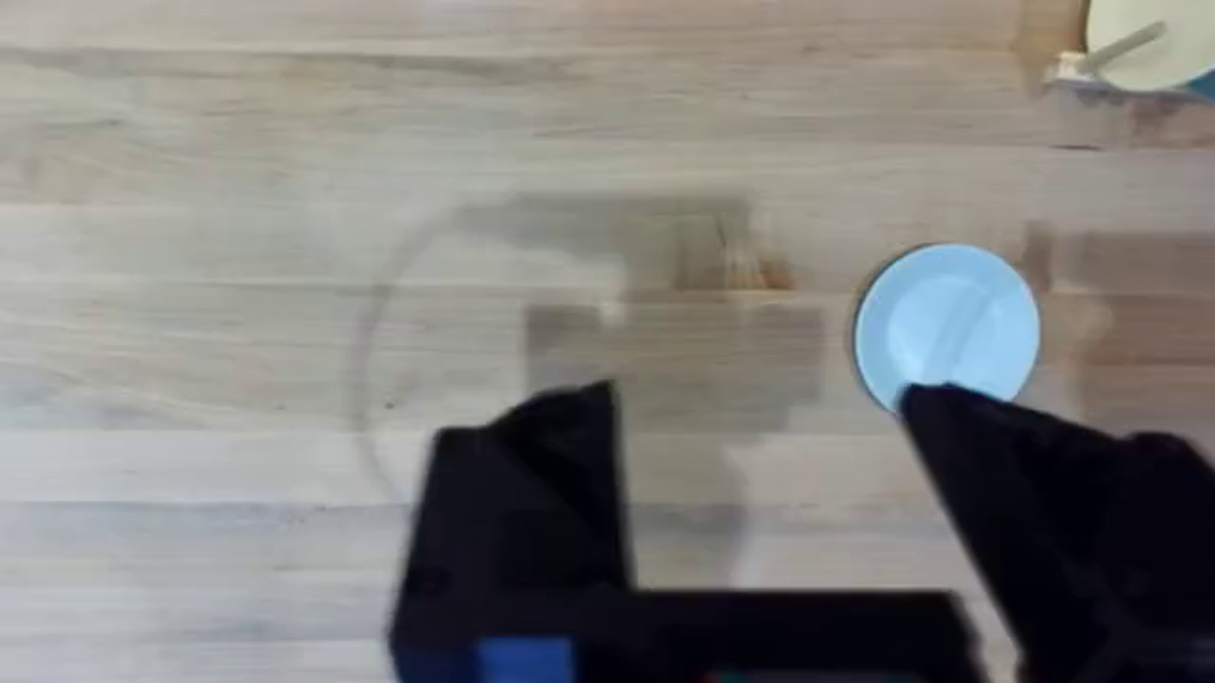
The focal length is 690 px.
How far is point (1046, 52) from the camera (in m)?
0.423
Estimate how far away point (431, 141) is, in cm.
42.1
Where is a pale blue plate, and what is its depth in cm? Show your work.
Location: (946, 325)
Edges: (851, 335), (1040, 315)
Apparent size = √((1040 - 851)² + (335 - 315)²) = 190 px
Real size ≈ 11.8 cm
Depth = focal length × real size / apparent size = 690 × 11.8 / 190 = 42.9 cm
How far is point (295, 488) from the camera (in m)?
0.438
